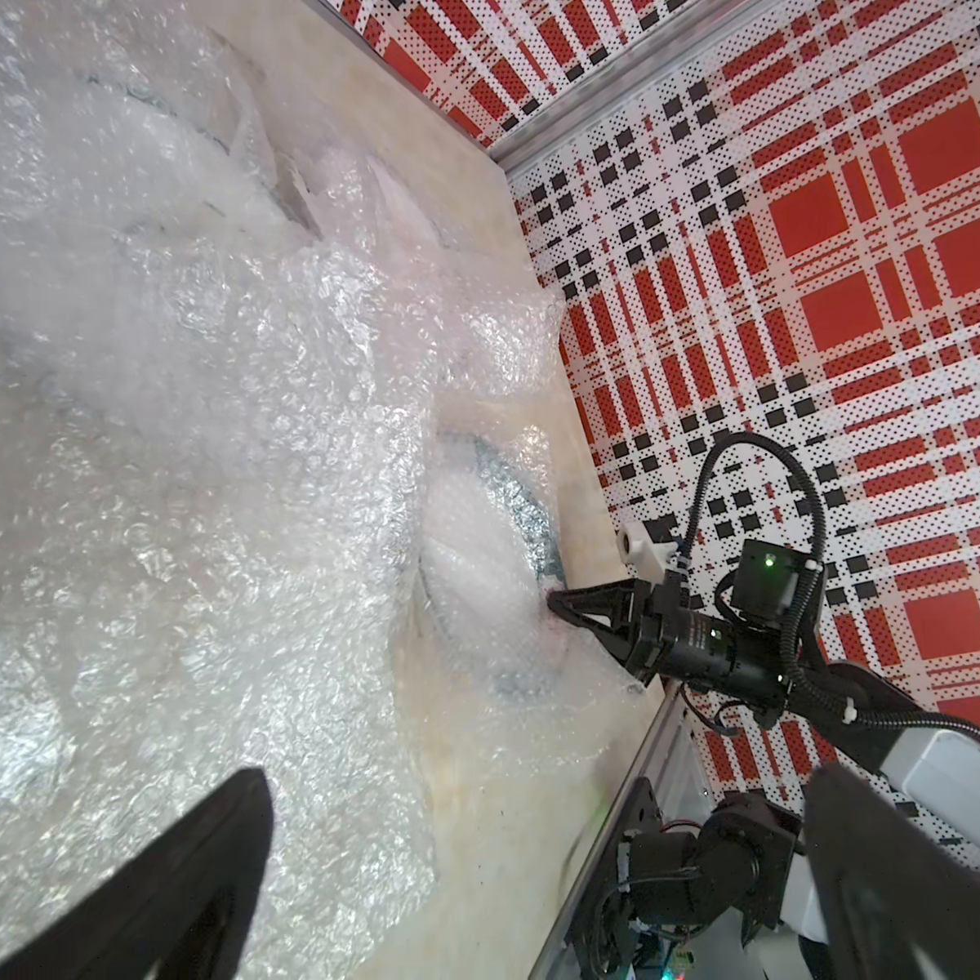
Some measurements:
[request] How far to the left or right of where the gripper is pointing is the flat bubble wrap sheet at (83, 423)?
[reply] Left: 18.3 centimetres.
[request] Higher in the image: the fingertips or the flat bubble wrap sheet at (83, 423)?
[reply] The flat bubble wrap sheet at (83, 423).
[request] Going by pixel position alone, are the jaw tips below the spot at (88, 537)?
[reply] Yes.
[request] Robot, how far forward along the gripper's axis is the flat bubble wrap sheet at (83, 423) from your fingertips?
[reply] 14.7 centimetres.
